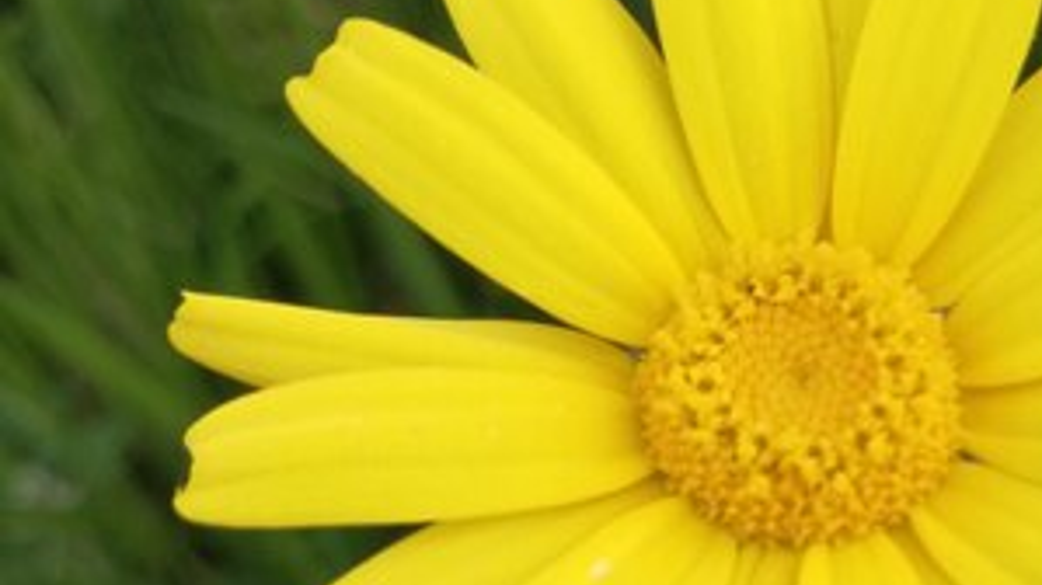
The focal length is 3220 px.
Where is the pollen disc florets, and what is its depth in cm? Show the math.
Position in the image: (799, 395)
Opposite edges: (639, 384), (956, 405)
Size in pixels = sqrt((956 - 639)**2 + (405 - 384)**2) = 318 px
Actual size ~ 1.6 cm
Distance from the camera = focal length * actual size / size in pixels = 3220 * 1.6 / 318 = 16.2 cm
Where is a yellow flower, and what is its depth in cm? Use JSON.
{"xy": [799, 426], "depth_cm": 16.0}
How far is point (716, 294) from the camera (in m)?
0.166
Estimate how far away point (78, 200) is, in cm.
21.8
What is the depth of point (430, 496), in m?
0.154
